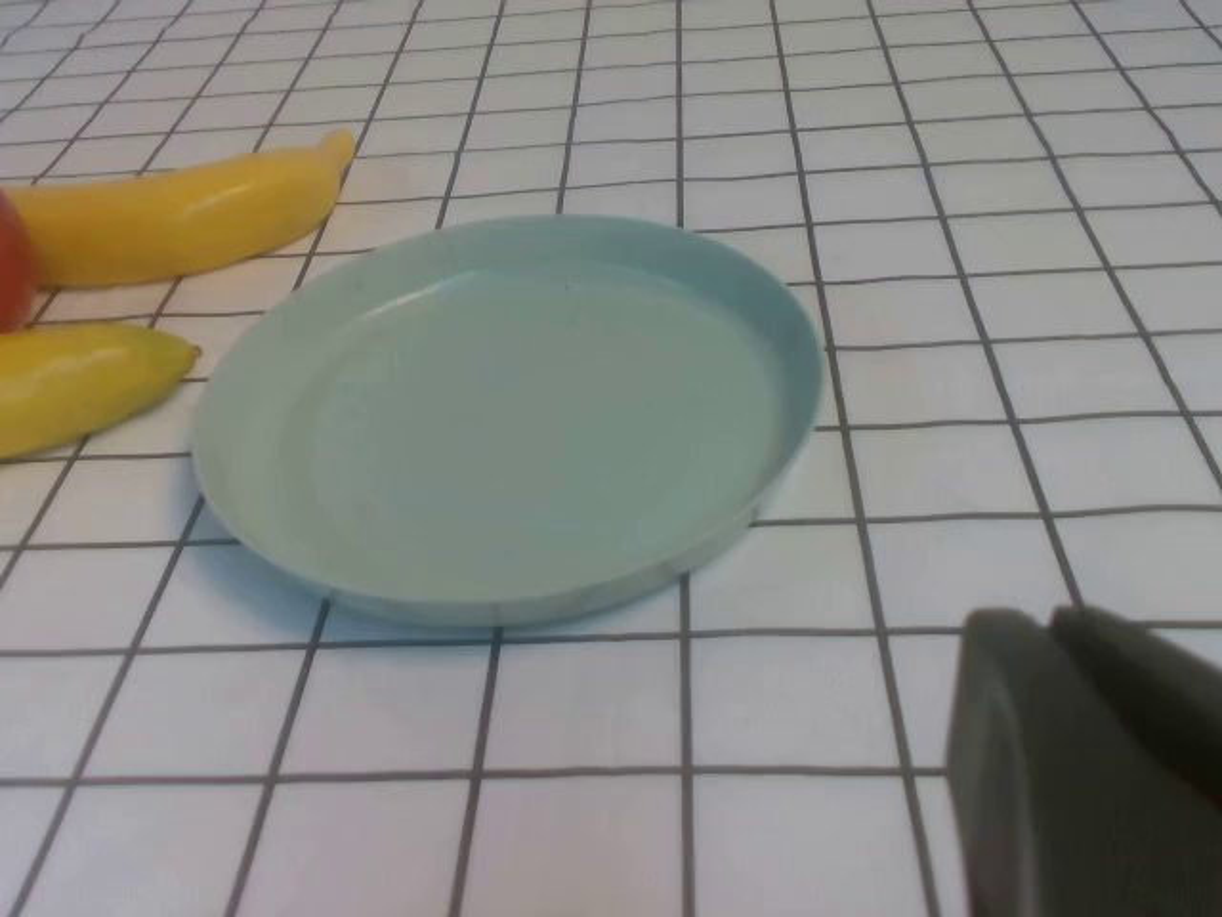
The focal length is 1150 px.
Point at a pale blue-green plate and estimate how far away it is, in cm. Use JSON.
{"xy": [506, 409], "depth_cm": 37.5}
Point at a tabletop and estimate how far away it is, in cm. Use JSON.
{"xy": [955, 230], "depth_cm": 43.9}
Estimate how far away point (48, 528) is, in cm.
35.5
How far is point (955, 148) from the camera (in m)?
0.488
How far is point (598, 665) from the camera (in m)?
0.293
